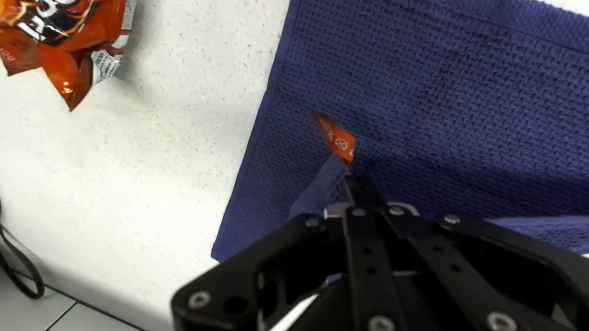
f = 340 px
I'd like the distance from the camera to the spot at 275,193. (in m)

0.319 meters.

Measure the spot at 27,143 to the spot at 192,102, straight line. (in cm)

27.1 centimeters.

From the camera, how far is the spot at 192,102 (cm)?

30.4 centimeters.

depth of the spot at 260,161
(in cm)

30.7 centimeters.

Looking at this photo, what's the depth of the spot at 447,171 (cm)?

25.2 centimeters.

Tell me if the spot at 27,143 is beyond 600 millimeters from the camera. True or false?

False.

